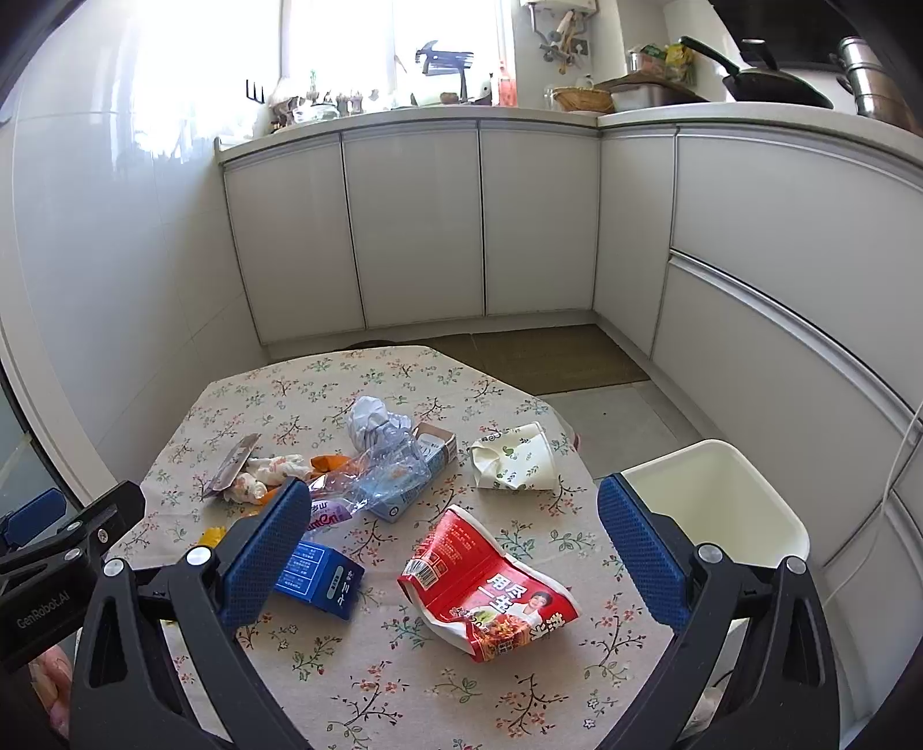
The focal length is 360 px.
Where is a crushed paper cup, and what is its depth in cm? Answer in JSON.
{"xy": [514, 459], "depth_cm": 36.5}
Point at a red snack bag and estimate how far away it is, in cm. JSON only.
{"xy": [482, 600], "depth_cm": 23.5}
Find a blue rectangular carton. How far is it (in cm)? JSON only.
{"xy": [318, 576], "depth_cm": 24.4}
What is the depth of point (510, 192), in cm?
97.1
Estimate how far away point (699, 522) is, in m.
0.418
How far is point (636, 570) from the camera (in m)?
0.079
